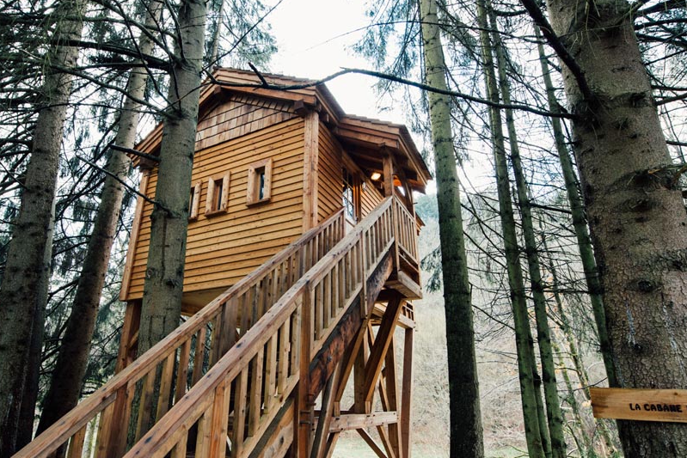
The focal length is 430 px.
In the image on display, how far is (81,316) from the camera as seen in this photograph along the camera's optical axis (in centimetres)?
639

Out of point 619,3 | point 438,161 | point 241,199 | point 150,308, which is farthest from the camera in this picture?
point 241,199

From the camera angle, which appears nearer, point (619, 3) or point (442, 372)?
point (619, 3)

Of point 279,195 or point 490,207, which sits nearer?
point 490,207

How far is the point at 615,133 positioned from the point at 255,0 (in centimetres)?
705

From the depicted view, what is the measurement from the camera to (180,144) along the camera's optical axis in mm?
3995

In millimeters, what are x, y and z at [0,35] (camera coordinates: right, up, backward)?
(-2599, 1457, -3148)

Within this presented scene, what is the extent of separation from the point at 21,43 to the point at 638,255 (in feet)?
14.0

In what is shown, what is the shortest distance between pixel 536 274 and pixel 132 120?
22.6 ft

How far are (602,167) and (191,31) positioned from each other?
400 centimetres

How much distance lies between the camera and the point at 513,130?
5.83 metres

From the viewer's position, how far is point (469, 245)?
71.2 ft

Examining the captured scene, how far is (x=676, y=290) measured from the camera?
6.45 feet

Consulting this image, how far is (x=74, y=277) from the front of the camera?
9206 mm

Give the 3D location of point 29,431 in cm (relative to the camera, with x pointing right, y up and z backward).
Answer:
(-451, -292, -586)

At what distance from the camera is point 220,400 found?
2330 millimetres

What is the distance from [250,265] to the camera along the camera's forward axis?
7.30 meters

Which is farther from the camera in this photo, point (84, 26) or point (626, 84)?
point (84, 26)

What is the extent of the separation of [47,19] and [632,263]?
4.05 m

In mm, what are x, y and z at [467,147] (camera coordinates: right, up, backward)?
(2143, 1412, -7595)

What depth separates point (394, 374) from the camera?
29.9 feet

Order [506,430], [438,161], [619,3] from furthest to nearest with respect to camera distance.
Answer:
1. [506,430]
2. [438,161]
3. [619,3]

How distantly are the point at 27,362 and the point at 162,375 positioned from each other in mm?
3327
